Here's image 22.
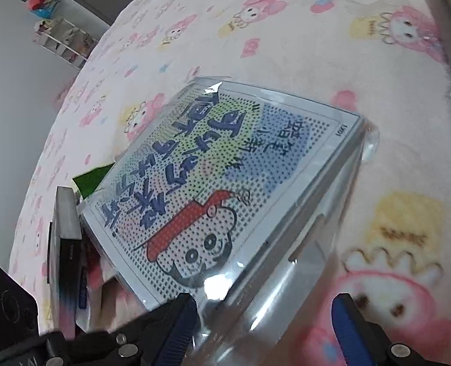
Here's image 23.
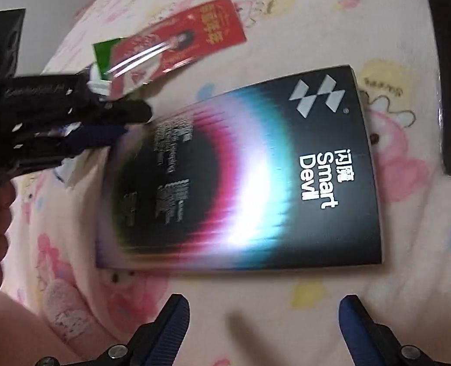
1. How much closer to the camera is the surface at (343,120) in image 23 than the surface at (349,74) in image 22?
54 mm.
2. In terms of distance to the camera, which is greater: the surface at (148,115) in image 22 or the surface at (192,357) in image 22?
The surface at (148,115) in image 22.
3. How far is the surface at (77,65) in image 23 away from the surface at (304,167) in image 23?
About 506 mm.
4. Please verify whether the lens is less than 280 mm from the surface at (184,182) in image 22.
Yes.
